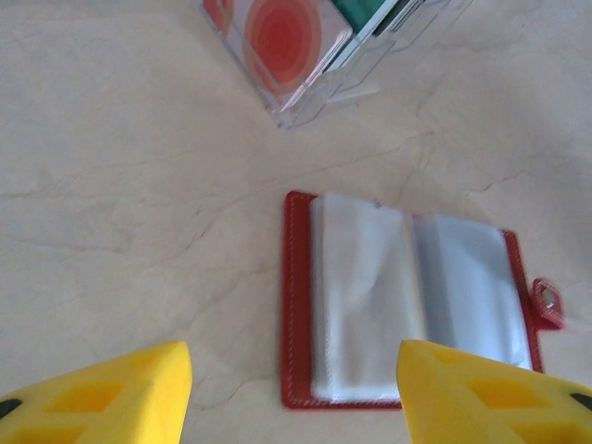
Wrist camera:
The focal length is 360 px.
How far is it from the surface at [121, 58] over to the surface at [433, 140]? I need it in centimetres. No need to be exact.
Approximately 20 centimetres.
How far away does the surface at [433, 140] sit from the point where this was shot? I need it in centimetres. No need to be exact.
Approximately 25 centimetres.
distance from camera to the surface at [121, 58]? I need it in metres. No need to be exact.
Approximately 0.19 metres.
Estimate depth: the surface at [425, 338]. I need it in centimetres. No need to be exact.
Approximately 18 centimetres.
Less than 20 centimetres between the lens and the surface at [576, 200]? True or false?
False.
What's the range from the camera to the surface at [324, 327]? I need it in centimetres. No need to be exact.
Approximately 16 centimetres.
